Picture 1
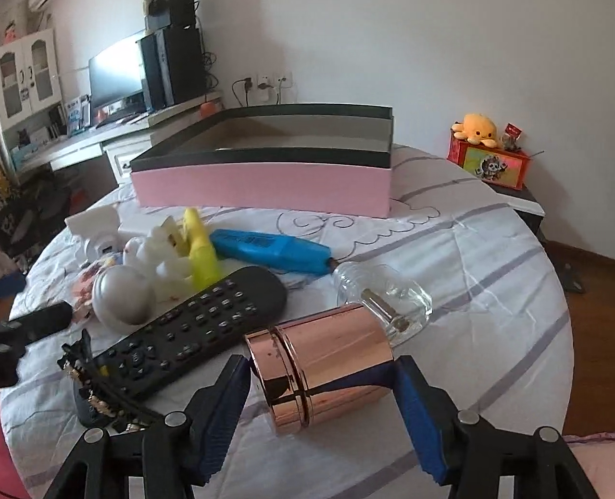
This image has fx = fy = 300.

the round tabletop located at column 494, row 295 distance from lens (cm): 16.4
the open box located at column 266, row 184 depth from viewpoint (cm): 25.6
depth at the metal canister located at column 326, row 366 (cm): 9.5
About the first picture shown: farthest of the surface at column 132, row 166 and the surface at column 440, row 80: surface at column 440, row 80
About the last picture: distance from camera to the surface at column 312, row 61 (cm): 111.1
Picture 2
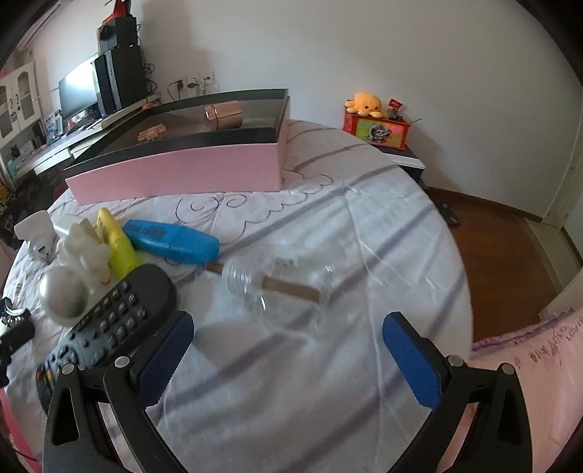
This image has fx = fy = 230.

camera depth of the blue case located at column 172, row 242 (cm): 13.3
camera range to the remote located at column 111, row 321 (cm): 9.1
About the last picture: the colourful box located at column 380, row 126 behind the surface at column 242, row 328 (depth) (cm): 85.9
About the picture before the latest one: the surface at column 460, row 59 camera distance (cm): 92.5
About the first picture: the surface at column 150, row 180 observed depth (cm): 28.5
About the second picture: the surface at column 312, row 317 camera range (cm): 11.1
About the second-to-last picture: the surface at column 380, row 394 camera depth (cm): 10.0
